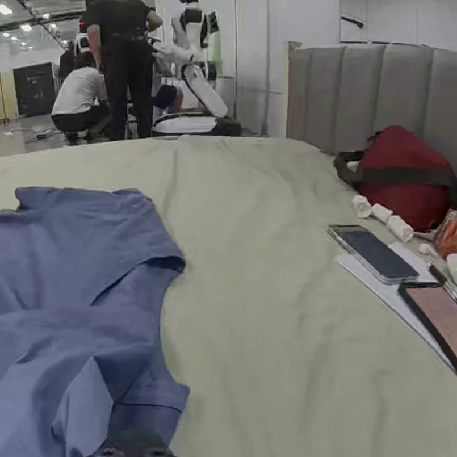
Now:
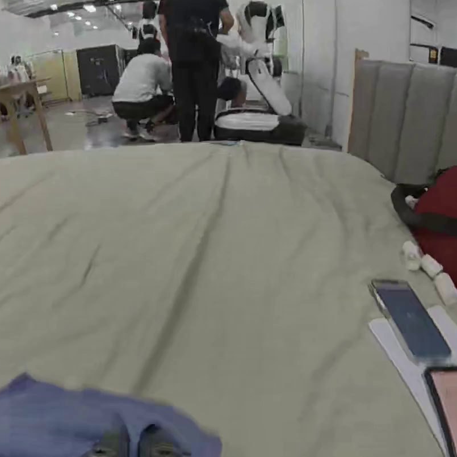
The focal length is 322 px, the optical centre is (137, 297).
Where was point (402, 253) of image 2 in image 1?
[353, 205]
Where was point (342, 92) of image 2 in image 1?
[275, 91]
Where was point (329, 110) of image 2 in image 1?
[264, 110]
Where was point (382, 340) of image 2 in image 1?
[351, 270]
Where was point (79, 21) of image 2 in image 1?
[15, 41]
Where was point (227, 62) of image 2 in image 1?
[163, 70]
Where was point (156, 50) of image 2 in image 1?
[92, 63]
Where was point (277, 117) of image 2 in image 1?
[214, 118]
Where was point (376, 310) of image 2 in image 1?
[339, 247]
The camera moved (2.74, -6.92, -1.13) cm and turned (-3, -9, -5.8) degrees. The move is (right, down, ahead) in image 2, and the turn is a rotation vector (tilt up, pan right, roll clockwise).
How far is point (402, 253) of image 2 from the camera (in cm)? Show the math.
In image 1: (353, 205)
Lens distortion: too large to triangulate
Depth ≈ 42.2 cm
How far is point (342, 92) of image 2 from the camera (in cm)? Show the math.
In image 1: (275, 91)
Lens distortion: too large to triangulate
Depth ≈ 219.6 cm
